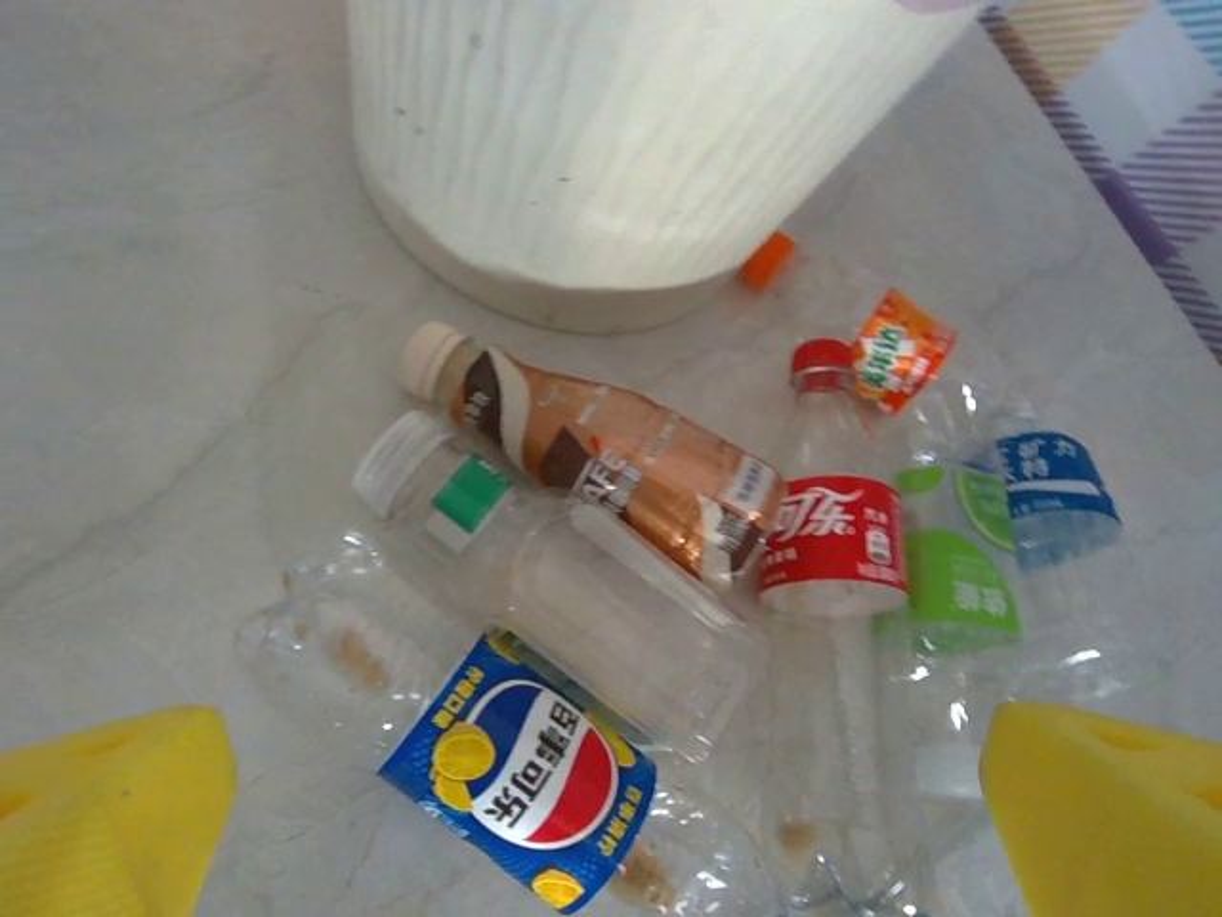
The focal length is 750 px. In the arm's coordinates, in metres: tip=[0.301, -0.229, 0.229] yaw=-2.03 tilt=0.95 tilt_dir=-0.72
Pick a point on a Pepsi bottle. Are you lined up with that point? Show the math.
Pepsi bottle: pixel (526, 765)
Going straight down, the gripper lands at: (426, 793)
Gap right in the image ≈ 0.028 m
Gap up in the image ≈ 0.008 m
Image right, in the arm's axes = (cos(yaw), sin(yaw)) = (cos(-2.03), sin(-2.03)) = (-0.443, -0.896)
Image up, in the arm's axes = (-sin(yaw), cos(yaw)) = (0.896, -0.443)
Move = gap right × image right + gap up × image up = 0.028 × (-0.443, -0.896) + 0.008 × (0.896, -0.443) = (-0.005, -0.029) m
Goal = tip + move = (0.301, -0.229) + (-0.005, -0.029) = (0.296, -0.258) m
Length of the move = √((-0.005)² + (-0.029)²) = 0.029 m
Lined up (within 0.02 m)? 0.029 ≥ 0.02, so no
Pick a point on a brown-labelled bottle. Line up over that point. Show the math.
Brown-labelled bottle: pixel (592, 447)
Going straight down, the gripper lands at: (426, 793)
Gap right in the image ≈ 0.052 m
Gap up in the image ≈ 0.124 m
Image right, in the arm's axes = (cos(yaw), sin(yaw)) = (cos(-2.03), sin(-2.03)) = (-0.443, -0.896)
Image up, in the arm's axes = (-sin(yaw), cos(yaw)) = (0.896, -0.443)
Move = gap right × image right + gap up × image up = 0.052 × (-0.443, -0.896) + 0.124 × (0.896, -0.443) = (0.088, -0.102) m
Goal = tip + move = (0.301, -0.229) + (0.088, -0.102) = (0.389, -0.331) m
Length of the move = √(0.088² + (-0.102)²) = 0.135 m
Lined up before moving (within 0.02 m)? 0.135 ≥ 0.02, so no
